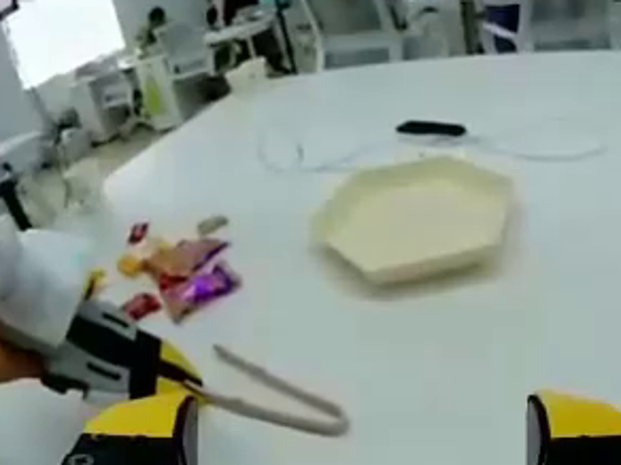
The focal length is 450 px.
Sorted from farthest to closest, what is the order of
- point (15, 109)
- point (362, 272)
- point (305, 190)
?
point (15, 109), point (305, 190), point (362, 272)

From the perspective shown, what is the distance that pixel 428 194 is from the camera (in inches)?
20.32

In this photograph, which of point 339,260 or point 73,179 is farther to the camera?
point 73,179

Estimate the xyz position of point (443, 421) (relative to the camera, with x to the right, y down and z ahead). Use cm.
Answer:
(8.6, 13.0, 27.6)

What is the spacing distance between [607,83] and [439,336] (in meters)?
0.668

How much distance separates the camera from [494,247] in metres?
0.380

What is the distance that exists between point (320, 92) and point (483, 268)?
0.767m

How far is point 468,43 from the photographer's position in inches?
101.17

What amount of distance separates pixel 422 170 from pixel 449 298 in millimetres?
208

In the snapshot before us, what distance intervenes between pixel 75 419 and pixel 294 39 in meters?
4.376

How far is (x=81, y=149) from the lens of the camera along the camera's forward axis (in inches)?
176.05

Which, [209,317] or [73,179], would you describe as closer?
[209,317]

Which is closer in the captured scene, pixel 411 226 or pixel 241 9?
pixel 411 226

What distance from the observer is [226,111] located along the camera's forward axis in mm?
1124

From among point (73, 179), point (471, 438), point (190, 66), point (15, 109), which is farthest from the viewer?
point (15, 109)

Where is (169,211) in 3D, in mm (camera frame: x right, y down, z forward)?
(-221, -30, 681)

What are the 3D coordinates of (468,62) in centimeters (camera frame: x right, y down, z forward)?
(37.9, -41.0, 98.7)

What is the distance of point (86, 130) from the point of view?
14.886 ft

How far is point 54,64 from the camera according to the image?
14.483 feet

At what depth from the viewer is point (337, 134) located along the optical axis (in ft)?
2.527

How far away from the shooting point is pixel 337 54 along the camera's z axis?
2.173m

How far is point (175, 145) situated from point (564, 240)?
84.2cm

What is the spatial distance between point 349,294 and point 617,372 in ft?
0.801
